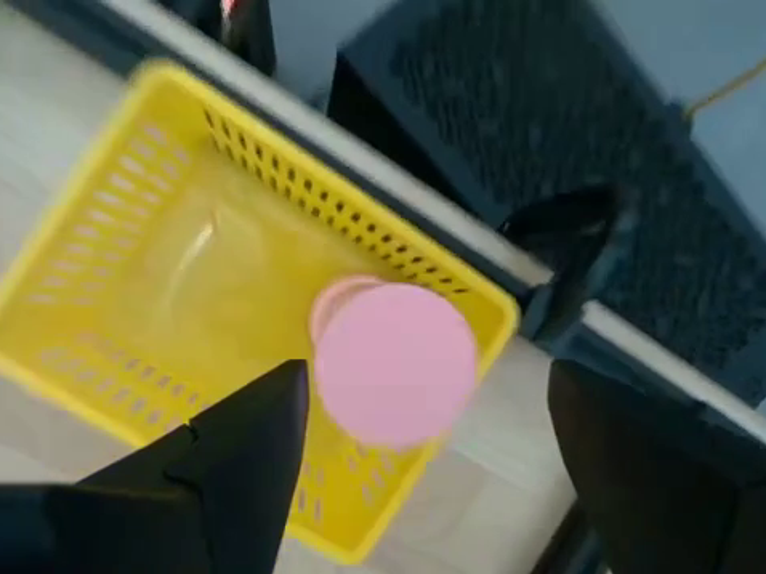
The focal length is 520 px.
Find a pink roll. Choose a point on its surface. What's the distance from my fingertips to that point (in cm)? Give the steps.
Where the fingertips would meet: at (426, 381), depth ≈ 10.9 cm
Pink roll: at (395, 361), depth ≈ 13.3 cm
Forward = object depth - fingertip depth = 13.3 - 10.9 = 2.4 cm
Right of the fingertips ≈ -0.6 cm
Down from the fingertips ≈ -0.1 cm
Total distance = sqrt(forward^2 + right^2 + down^2) = sqrt(2.4^2 + (-0.6)^2 + (-0.1)^2) = 2.5 cm
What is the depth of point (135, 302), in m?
0.216
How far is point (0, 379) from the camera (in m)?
0.208
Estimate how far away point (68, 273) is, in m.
0.176
